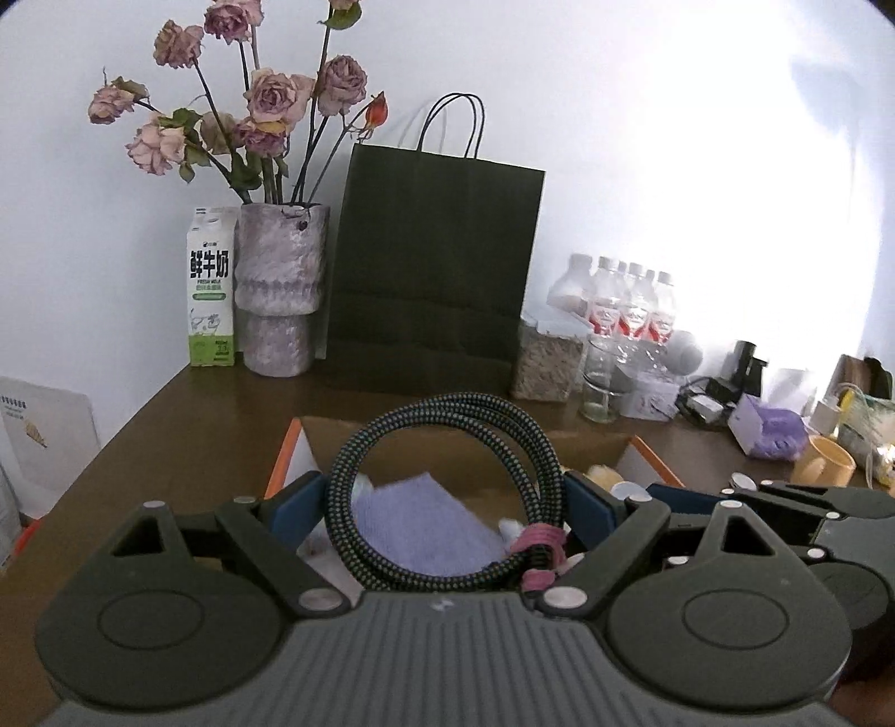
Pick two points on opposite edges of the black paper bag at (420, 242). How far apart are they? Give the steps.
True span: about 24.9 cm
Edges: (339, 230), (529, 259)
Apparent span = sqrt((529 - 339)^2 + (259 - 230)^2) = 192 px
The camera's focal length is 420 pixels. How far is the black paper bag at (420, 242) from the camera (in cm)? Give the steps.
Distance = focal length * true span / apparent span = 420 * 24.9 / 192 = 54.5 cm
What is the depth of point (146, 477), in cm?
32.3
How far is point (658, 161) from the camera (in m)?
0.592
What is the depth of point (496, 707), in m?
0.037
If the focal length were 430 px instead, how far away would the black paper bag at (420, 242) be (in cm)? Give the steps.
Distance = focal length * true span / apparent span = 430 * 24.9 / 192 = 55.8 cm
